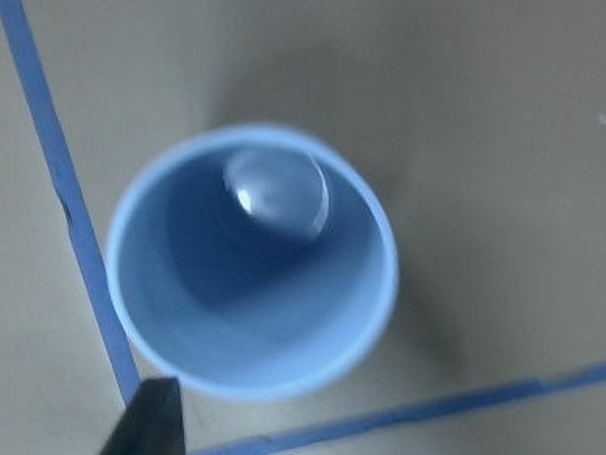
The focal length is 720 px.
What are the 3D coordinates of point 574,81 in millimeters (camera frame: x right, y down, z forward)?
(118, -64, 309)

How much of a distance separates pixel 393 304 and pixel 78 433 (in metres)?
0.159

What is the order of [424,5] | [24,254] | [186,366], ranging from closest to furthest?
[186,366]
[424,5]
[24,254]

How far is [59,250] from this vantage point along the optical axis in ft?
1.074

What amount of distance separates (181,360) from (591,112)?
20.6 cm

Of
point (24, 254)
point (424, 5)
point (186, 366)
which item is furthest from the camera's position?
point (24, 254)

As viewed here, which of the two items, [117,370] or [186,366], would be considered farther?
[117,370]

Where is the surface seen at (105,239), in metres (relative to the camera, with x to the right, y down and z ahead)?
(-0.087, 0.005, 0.325)

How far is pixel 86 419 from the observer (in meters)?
0.344

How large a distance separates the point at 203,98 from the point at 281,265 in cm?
7.9

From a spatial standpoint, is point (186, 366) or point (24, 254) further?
point (24, 254)

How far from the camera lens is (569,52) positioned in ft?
1.007

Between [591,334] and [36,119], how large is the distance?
26.7 centimetres

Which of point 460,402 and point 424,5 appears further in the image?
point 460,402

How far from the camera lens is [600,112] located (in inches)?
12.28

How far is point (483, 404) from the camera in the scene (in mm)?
340

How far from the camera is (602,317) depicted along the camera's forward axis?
1.087 feet

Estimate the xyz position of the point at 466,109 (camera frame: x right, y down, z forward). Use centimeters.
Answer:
(7.1, -5.1, 31.2)

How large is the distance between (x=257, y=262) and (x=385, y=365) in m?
0.083

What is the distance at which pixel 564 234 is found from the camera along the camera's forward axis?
0.323 metres

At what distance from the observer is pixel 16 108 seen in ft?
1.034

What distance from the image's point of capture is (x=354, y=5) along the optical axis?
0.998 feet

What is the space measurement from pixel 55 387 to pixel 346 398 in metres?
0.135
